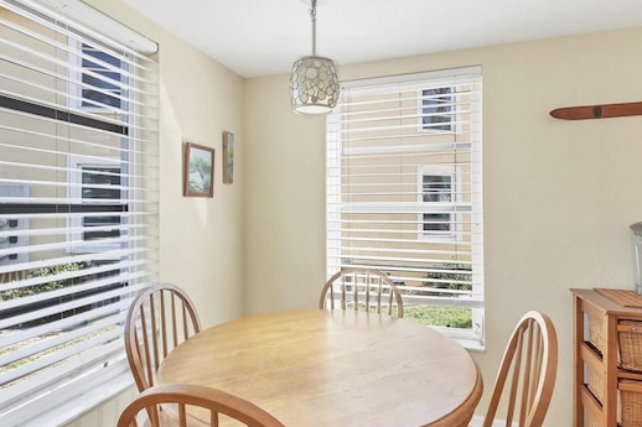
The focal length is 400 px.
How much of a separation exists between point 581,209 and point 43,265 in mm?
2681

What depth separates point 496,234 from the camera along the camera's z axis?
2.41 metres

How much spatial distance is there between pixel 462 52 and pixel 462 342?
1.80m

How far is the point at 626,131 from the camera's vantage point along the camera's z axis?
218 centimetres

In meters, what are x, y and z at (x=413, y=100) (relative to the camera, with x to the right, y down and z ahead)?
(0.62, -0.76, 2.66)

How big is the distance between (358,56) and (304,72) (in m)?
1.20

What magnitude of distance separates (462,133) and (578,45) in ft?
2.50

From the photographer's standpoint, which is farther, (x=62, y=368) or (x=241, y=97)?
(x=241, y=97)

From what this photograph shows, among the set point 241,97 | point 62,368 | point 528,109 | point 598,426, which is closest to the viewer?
point 62,368

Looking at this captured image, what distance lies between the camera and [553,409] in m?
2.31

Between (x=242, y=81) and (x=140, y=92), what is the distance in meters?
1.02

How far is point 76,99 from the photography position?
1753mm

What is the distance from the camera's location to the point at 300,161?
284 cm

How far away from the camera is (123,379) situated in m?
1.89

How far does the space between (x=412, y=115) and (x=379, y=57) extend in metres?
0.43

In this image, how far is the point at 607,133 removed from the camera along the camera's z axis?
221cm

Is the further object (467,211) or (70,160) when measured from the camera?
(467,211)

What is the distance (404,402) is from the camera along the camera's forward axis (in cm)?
108

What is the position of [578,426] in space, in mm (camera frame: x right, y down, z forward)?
(1392, 1152, 2181)

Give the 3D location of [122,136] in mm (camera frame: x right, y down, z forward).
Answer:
(-1019, -395, 2020)

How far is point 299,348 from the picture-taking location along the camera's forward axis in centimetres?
150

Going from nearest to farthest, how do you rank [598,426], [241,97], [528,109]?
[598,426] → [528,109] → [241,97]

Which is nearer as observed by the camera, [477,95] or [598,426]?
[598,426]
